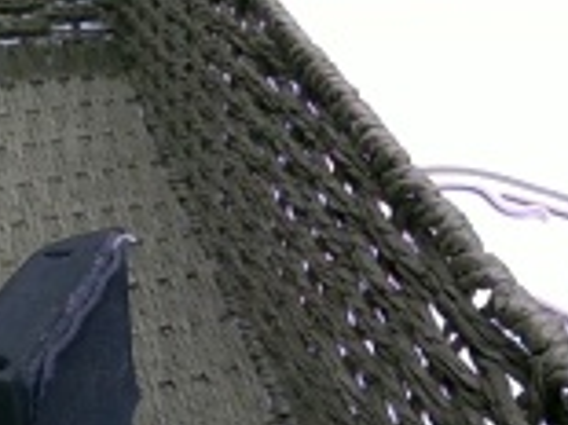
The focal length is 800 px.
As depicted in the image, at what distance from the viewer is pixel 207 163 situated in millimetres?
301

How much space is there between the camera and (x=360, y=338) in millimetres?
198

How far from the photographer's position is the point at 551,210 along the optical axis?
0.373m

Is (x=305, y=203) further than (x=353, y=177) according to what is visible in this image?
Yes

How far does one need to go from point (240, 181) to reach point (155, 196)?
79mm

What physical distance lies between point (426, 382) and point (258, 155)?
4.02 inches

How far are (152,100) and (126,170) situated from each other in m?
0.041

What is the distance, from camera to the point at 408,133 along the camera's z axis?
412mm

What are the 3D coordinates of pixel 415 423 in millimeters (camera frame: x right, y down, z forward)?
(30, 48, 175)

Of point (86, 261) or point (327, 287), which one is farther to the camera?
point (327, 287)

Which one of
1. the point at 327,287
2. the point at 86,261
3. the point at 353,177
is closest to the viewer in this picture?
the point at 86,261

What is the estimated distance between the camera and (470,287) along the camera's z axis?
153mm

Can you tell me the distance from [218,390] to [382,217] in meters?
0.108

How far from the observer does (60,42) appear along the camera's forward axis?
1.403 ft

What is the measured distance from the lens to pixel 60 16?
421 millimetres

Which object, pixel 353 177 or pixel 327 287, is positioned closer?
pixel 353 177

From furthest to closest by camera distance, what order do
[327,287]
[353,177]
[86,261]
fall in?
[327,287], [353,177], [86,261]

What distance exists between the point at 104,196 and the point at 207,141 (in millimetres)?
61

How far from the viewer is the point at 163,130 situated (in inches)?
14.18

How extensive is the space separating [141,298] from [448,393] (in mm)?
154

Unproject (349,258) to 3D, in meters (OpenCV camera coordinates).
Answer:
(0.017, 0.012, 0.199)

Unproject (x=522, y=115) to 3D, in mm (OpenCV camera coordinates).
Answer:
(131, -52, 439)

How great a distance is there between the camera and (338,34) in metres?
0.488
